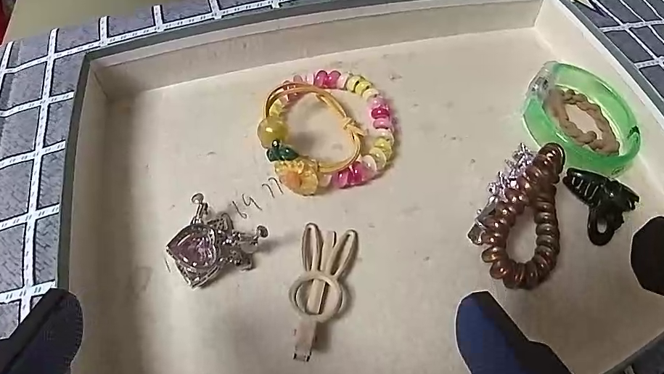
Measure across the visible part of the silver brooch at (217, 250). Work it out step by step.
Physical span ≈ 3.0 cm
Edge pixels: (179, 231), (250, 267)
Apparent span = √((250 - 179)² + (267 - 231)²) = 80 px
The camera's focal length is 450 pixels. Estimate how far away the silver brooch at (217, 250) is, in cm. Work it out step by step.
Distance from the camera = focal length × physical span / apparent span = 450 × 3.0 / 80 = 16.9 cm
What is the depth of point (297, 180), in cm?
18.1
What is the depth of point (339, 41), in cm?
24.4
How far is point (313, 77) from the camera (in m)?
0.225
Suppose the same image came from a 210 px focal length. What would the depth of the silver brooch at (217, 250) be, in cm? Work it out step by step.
Distance from the camera = focal length × physical span / apparent span = 210 × 3.0 / 80 = 7.9 cm
